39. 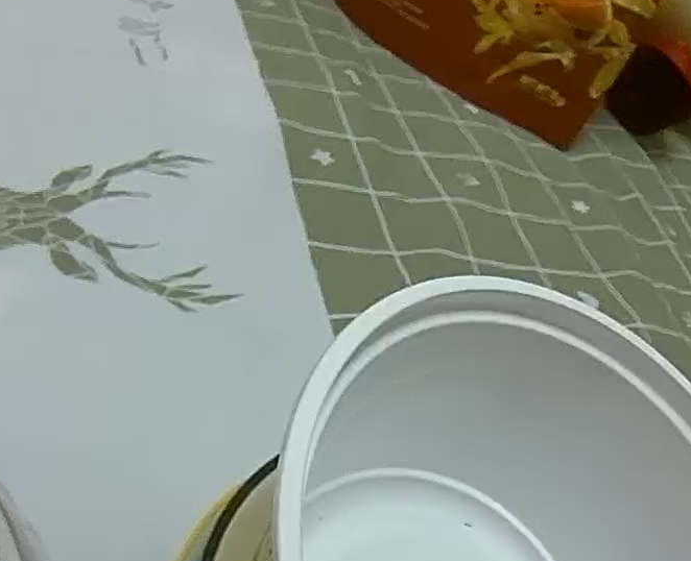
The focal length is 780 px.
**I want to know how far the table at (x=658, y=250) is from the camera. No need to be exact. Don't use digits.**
fifty-four centimetres

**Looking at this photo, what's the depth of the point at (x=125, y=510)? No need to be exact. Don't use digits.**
twenty-six centimetres

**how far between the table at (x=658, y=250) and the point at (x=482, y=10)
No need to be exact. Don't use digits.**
twenty-two centimetres

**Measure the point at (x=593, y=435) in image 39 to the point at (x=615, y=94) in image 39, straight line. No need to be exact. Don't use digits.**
fifty-six centimetres

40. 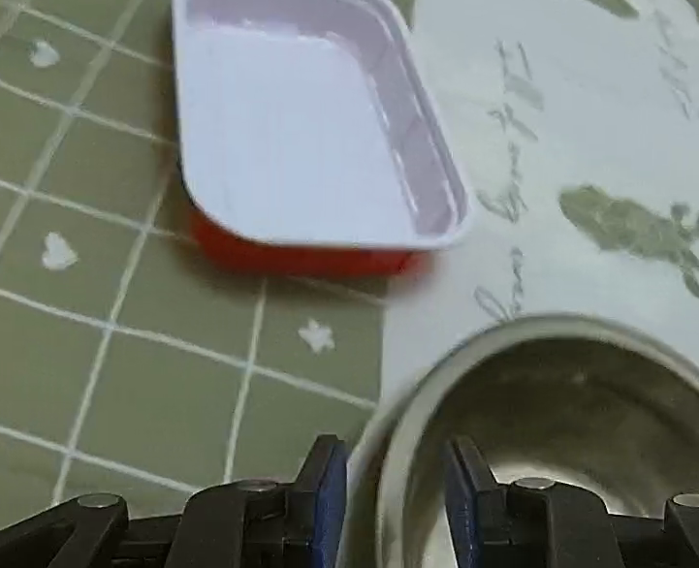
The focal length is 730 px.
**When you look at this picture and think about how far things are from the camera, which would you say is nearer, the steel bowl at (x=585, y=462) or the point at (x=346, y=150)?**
the steel bowl at (x=585, y=462)

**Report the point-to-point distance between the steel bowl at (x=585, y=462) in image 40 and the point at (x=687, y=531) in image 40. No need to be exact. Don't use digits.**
nineteen centimetres

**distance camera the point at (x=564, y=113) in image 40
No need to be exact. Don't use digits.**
forty-two centimetres

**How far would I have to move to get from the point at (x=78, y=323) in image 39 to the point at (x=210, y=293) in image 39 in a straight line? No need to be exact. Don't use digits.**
six centimetres

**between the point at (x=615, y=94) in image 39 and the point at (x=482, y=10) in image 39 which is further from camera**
the point at (x=615, y=94) in image 39

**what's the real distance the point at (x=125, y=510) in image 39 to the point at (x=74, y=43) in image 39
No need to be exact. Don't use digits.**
thirty-one centimetres

